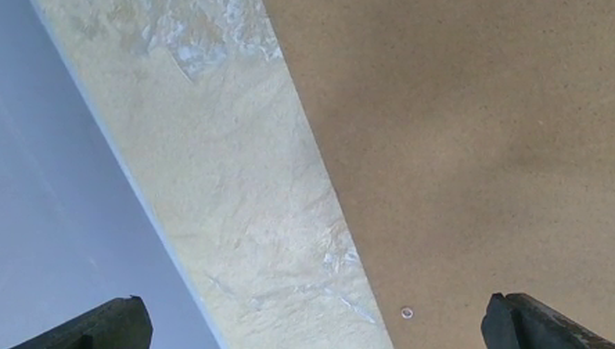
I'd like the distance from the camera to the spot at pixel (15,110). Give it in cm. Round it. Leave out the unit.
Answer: 27
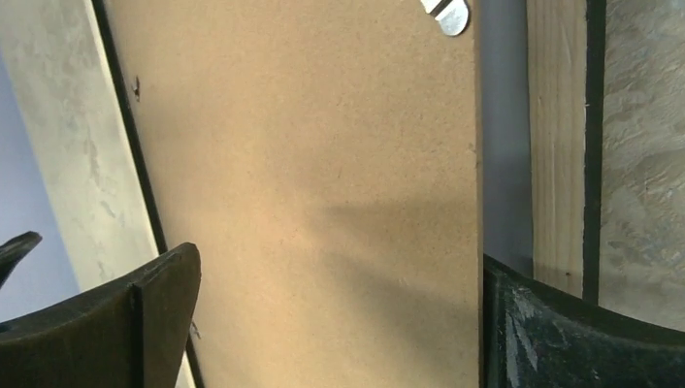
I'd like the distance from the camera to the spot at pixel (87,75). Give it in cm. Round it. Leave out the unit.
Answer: 41
